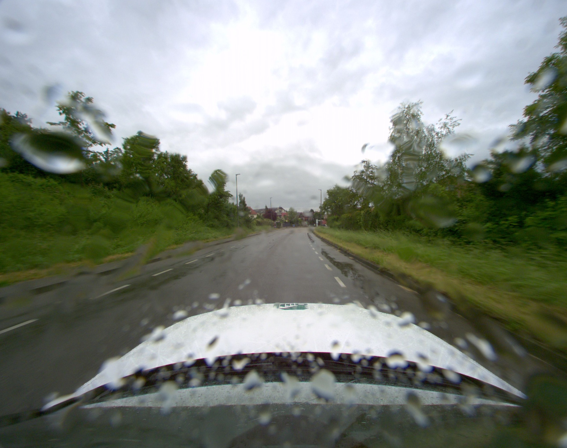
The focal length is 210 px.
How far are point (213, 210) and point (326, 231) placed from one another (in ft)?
51.5

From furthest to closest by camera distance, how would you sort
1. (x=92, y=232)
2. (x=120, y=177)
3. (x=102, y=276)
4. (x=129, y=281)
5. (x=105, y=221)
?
(x=120, y=177) → (x=105, y=221) → (x=92, y=232) → (x=102, y=276) → (x=129, y=281)

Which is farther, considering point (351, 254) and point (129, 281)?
point (351, 254)

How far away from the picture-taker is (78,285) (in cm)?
543

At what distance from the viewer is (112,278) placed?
6.15 m

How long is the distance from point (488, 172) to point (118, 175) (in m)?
26.7

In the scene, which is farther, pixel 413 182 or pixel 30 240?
pixel 413 182

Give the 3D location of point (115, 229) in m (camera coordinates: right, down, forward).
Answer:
(-9.71, 0.38, 11.97)

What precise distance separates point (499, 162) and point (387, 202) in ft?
30.9

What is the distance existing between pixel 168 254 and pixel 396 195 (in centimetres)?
1440

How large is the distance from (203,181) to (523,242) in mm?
44230

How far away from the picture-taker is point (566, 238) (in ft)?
18.5

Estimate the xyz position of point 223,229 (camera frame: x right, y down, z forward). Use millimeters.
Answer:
(-7898, 846, 26162)

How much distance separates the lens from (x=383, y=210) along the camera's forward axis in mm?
18267

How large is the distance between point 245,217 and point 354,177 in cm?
2003

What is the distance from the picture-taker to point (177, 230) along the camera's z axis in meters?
16.6

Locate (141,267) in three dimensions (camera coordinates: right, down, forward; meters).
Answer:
(-5.33, 1.61, 7.74)

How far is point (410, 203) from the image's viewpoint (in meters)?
15.9

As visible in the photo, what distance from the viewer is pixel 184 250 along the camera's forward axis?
38.7ft

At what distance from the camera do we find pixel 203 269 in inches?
285

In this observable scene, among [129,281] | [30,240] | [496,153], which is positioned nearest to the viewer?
[129,281]

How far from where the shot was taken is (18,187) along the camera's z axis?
1131 cm

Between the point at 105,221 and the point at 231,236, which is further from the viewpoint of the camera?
the point at 231,236
